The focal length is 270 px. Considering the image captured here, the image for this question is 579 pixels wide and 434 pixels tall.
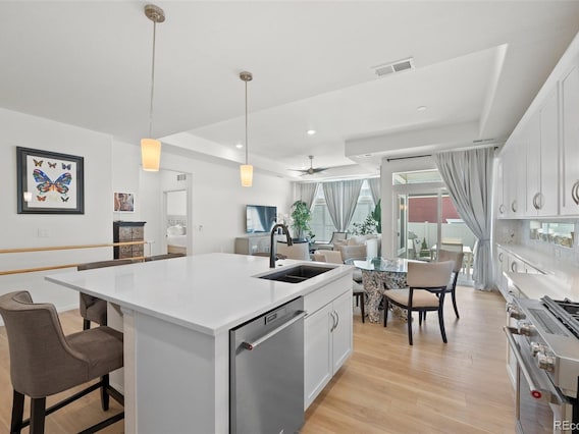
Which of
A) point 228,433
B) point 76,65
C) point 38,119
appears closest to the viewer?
point 228,433

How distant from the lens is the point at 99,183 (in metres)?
4.16

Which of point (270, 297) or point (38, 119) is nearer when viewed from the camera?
point (270, 297)

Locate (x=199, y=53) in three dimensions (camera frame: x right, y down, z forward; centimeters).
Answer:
(-74, -134, 220)

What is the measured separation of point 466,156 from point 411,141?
112cm

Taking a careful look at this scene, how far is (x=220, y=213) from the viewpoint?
21.9 ft

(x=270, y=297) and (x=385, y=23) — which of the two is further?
(x=385, y=23)

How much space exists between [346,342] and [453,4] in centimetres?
249

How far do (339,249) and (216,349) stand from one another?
4535mm

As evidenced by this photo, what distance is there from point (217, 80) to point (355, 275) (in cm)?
307

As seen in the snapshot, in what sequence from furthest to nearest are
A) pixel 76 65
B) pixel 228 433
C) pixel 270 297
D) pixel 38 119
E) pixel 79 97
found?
pixel 38 119
pixel 79 97
pixel 76 65
pixel 270 297
pixel 228 433

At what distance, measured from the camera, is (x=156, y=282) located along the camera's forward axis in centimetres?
171

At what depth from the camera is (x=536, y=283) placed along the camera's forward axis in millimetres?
1789

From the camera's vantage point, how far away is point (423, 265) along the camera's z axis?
270 cm

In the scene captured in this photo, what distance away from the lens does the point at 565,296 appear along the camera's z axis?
4.89 feet

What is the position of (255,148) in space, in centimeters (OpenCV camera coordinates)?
(-78, -158, 615)

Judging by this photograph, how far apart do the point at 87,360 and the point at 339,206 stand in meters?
7.99

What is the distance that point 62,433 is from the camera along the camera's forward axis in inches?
64.4

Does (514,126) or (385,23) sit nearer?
(385,23)

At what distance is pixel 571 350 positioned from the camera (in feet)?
2.75

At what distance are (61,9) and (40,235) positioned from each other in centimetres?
304

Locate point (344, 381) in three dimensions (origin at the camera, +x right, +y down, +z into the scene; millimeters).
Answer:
(440, 1321, 2125)

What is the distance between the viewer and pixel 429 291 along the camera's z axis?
9.39ft
